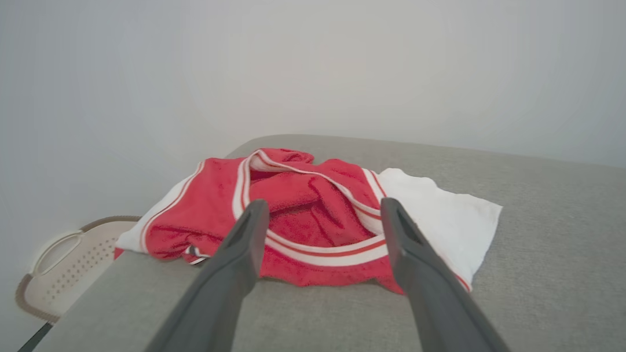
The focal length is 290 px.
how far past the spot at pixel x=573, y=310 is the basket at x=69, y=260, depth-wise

427 millimeters

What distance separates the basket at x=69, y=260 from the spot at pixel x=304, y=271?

660 millimeters

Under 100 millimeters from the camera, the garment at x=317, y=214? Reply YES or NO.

NO

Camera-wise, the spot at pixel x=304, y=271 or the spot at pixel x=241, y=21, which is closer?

The spot at pixel x=304, y=271

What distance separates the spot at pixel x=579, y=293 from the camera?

212 millimeters

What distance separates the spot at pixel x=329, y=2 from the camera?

482 millimeters

